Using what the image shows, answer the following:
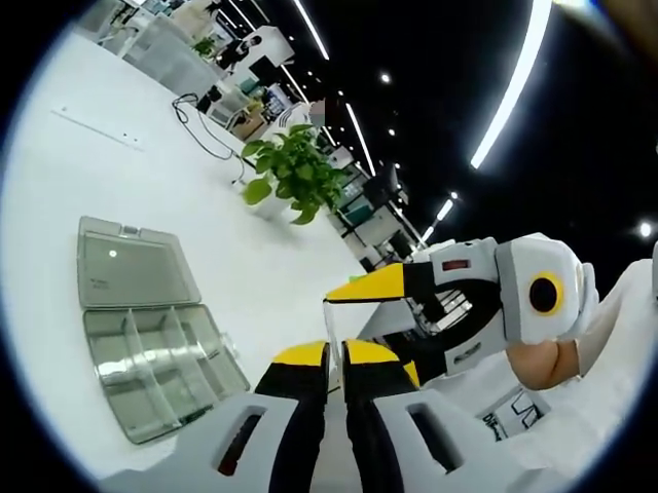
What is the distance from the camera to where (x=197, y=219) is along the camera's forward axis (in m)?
0.373

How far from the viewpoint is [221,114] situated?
2.089 m

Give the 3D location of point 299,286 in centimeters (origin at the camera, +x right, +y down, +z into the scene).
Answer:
(-9.5, 11.4, 59.0)

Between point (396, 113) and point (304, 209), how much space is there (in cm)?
396.6

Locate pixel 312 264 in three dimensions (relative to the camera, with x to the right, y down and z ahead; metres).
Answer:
(-0.081, 0.072, 0.793)

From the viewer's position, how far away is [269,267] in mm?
515

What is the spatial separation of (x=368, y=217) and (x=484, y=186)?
2371 mm

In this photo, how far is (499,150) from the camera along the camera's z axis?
206.4 centimetres

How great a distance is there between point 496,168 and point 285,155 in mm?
3170

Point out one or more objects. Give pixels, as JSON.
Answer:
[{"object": "clear divider", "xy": [332, 338]}]

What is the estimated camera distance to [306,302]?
21.86 inches

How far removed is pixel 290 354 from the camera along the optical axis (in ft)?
0.293

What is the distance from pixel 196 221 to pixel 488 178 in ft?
11.943

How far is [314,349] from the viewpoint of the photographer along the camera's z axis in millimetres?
96

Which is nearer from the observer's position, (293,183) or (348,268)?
(293,183)

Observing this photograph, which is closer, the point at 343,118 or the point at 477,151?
the point at 477,151

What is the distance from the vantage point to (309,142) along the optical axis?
635 mm

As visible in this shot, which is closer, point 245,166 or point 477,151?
point 245,166
